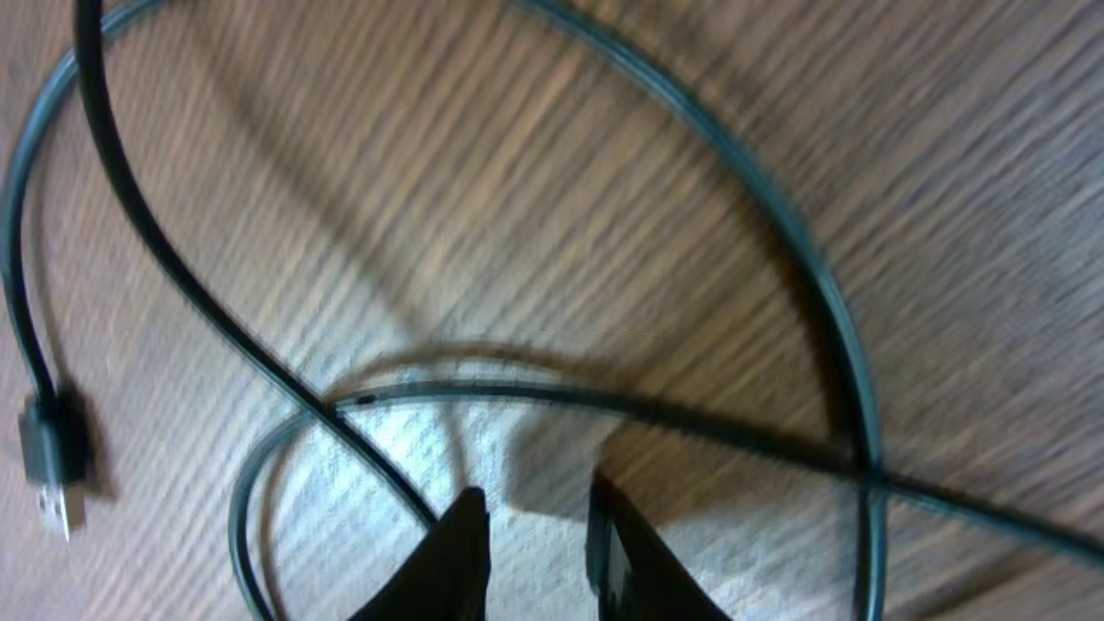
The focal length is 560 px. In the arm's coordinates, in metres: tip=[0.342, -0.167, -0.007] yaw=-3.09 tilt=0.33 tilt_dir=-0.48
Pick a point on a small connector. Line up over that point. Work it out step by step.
Small connector: at (56, 439)
Where the gripper would land: (555, 493)
Gap right in the image ≈ -0.125 m
Gap up in the image ≈ -0.007 m (measured parallel to the ground, though from here the point appears above the landing spot)
Image right, in the arm's axes = (cos(yaw), sin(yaw)) = (cos(-3.09), sin(-3.09)) = (-0.999, -0.052)
Image up, in the arm's axes = (-sin(yaw), cos(yaw)) = (0.052, -0.999)
Move = gap right * image right + gap up * image up = -0.125 * (-0.999, -0.052) + (-0.007) * (0.052, -0.999) = (0.125, 0.013) m
New position = tip + move = (0.342, -0.167) + (0.125, 0.013) = (0.467, -0.154) m
Length of the move = sqrt(0.125^2 + 0.013^2) = 0.126 m
Already lined up (within 0.02 m)? 0.126 >= 0.02, so no
